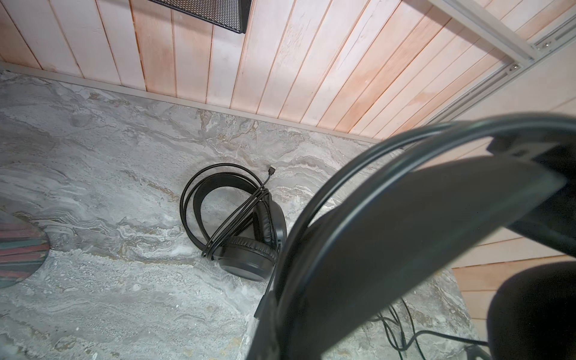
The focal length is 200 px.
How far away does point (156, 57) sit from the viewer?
0.437 m

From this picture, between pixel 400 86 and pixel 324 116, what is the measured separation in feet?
0.762

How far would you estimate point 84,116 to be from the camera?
402 mm

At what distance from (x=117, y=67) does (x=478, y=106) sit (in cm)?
99.7

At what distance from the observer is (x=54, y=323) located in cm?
28.0

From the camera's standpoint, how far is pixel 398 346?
1.514 ft

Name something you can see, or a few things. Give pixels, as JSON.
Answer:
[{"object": "band", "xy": [405, 234]}]

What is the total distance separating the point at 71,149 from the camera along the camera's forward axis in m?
0.371

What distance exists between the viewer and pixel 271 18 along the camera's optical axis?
40.8cm

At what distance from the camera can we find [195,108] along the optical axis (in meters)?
0.508

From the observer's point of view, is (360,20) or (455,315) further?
(455,315)

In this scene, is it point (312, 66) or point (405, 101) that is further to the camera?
point (405, 101)

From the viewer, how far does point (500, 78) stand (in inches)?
22.66

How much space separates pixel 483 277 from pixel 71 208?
102.7cm

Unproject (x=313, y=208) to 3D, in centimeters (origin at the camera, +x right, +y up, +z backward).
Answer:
(1.4, -1.0, -9.1)

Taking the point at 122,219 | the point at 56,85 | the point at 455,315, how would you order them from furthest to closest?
the point at 455,315 → the point at 56,85 → the point at 122,219

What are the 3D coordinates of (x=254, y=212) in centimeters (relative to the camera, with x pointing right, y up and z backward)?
(-5.5, -5.0, -39.8)

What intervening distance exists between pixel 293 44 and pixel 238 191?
0.336 meters
